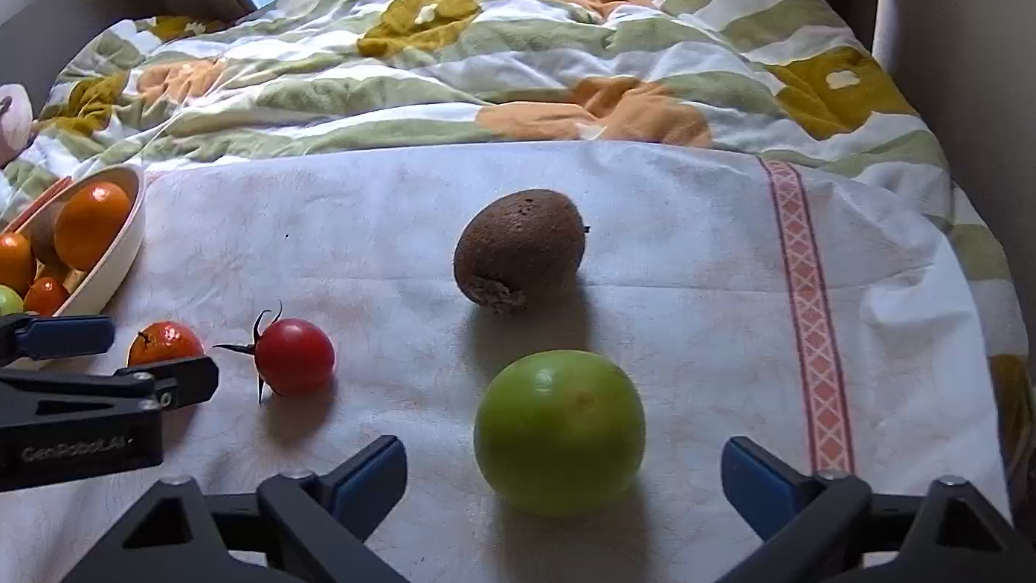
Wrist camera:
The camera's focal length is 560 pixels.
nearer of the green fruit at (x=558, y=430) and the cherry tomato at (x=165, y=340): The green fruit
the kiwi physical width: 5 cm
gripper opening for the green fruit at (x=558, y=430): 5 cm
